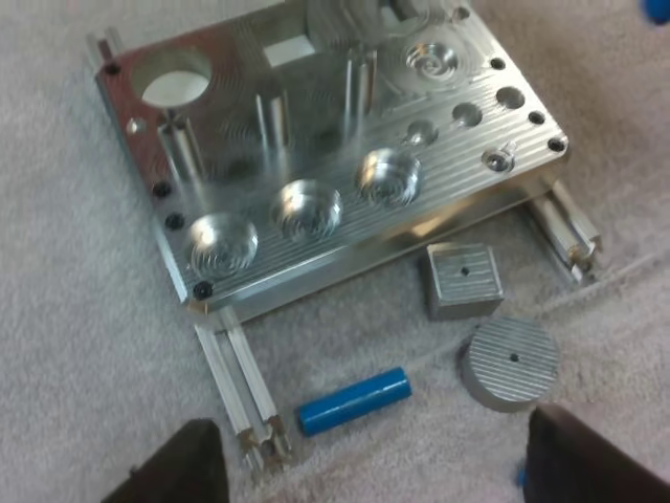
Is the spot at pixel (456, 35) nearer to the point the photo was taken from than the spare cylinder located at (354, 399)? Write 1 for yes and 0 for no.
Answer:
0
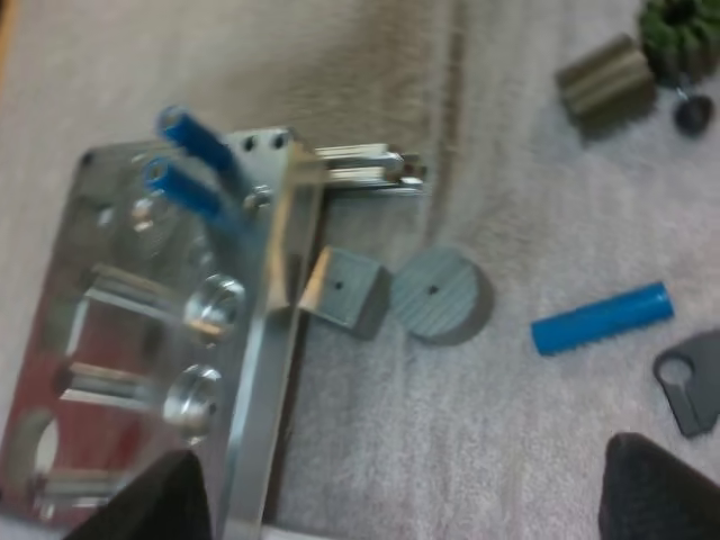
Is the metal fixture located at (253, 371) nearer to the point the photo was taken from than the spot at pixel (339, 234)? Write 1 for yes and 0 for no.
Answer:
1
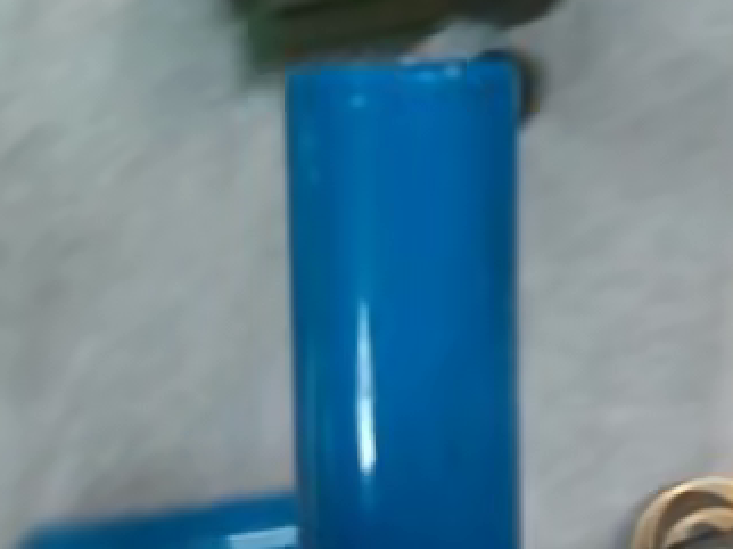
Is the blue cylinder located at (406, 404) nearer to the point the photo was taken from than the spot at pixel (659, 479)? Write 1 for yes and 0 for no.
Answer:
1
